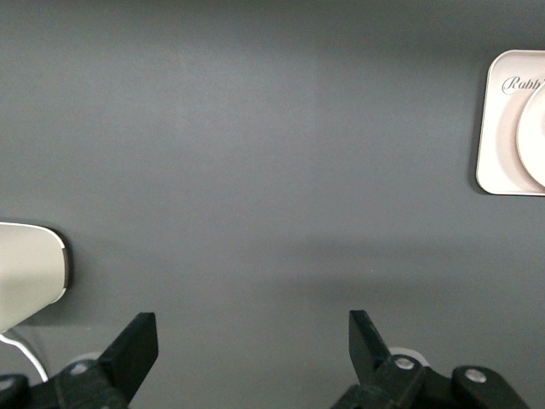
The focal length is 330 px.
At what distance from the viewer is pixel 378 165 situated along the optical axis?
53.9 cm

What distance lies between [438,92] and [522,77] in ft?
0.427

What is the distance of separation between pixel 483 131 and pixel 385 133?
158 millimetres

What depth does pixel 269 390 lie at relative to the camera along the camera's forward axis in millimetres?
599

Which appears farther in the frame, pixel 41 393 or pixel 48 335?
pixel 48 335

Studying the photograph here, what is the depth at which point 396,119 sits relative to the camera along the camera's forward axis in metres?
0.529

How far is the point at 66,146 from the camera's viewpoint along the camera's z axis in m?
0.537

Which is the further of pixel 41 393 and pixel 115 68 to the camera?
pixel 115 68

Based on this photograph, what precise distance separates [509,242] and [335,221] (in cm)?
29.9

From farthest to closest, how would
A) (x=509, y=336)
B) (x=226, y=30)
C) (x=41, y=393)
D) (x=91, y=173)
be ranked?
1. (x=509, y=336)
2. (x=91, y=173)
3. (x=226, y=30)
4. (x=41, y=393)

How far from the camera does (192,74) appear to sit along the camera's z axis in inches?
20.49

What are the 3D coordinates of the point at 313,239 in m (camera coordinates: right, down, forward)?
(0.065, 0.053, 0.558)

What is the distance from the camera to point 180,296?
574mm

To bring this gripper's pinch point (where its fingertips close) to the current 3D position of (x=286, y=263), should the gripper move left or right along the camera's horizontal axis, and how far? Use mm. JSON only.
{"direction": "right", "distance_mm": 30}

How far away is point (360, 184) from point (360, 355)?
1.437 feet

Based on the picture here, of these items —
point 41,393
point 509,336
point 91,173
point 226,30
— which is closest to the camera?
point 41,393

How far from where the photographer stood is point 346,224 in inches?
21.80

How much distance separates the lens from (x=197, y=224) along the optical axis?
1.822 feet

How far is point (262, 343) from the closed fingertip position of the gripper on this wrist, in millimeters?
458

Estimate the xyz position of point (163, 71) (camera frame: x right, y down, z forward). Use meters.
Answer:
(-0.176, -0.217, 0.520)

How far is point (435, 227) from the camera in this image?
0.554 m

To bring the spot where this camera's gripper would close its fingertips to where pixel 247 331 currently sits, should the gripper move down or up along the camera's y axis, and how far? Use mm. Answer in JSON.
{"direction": "down", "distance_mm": 156}

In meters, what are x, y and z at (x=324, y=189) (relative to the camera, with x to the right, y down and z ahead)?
(0.082, -0.031, 0.545)

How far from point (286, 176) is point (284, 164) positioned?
0.83 inches

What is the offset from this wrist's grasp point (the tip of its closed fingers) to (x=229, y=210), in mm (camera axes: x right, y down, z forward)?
(-66, -58, 387)

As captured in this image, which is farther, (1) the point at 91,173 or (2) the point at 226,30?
(1) the point at 91,173

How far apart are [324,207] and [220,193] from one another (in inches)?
6.84
